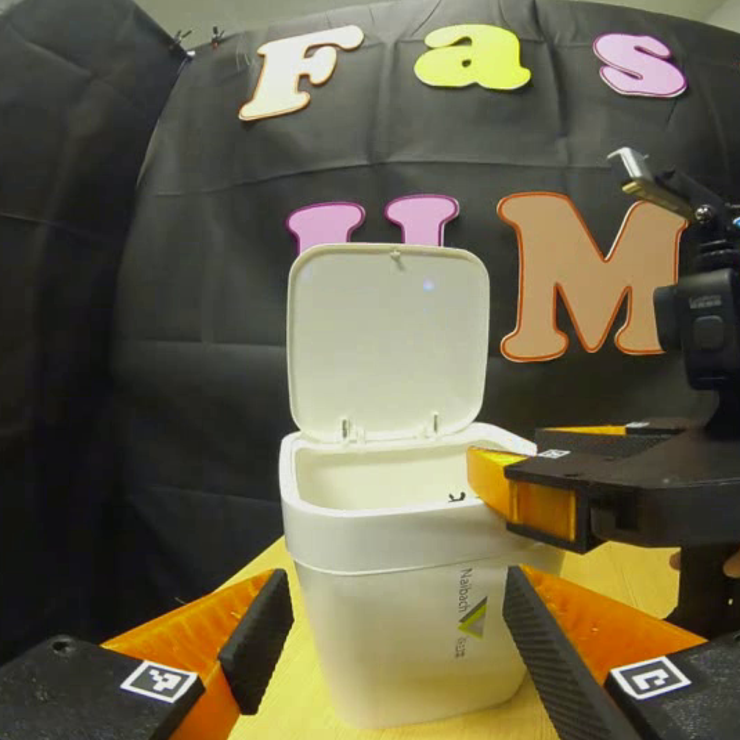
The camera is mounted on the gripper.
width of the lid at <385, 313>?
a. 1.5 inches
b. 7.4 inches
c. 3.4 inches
b. 7.4 inches
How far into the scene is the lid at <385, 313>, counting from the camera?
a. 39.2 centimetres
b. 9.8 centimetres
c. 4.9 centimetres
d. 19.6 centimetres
a. 39.2 centimetres
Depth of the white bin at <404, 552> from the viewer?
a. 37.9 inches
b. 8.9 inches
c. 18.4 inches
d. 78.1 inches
b. 8.9 inches
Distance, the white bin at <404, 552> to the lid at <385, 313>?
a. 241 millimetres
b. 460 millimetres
a. 241 millimetres
